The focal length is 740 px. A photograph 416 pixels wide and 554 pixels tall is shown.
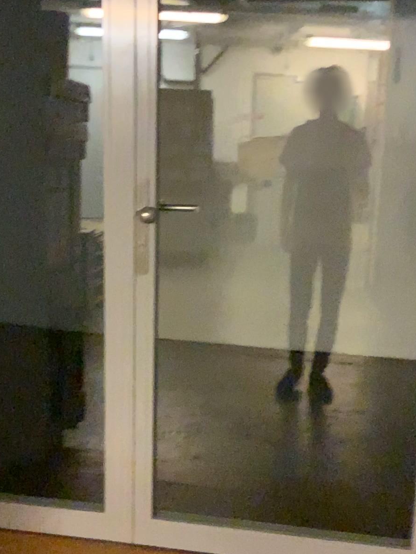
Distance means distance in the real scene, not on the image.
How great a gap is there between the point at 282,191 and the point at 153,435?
1676 millimetres

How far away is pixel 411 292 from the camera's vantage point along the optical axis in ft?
13.7

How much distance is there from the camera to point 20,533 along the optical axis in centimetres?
234

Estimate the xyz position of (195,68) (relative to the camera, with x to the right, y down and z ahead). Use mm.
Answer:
(-71, -1160, 4159)

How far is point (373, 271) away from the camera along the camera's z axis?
4196mm

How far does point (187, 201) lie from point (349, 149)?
949 mm

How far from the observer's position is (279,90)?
4.10 meters

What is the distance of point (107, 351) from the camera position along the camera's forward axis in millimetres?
2215

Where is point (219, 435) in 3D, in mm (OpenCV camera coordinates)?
(51, 695, 3252)

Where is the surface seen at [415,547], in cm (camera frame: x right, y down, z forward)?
(60, 78, 213)

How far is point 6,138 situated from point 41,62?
1.64 feet

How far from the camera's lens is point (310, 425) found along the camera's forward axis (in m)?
3.35

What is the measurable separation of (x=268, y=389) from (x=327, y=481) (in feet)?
4.87

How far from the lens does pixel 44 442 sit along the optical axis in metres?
2.98

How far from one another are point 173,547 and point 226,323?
7.32ft

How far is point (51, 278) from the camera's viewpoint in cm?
446

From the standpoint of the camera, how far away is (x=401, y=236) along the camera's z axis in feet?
13.5
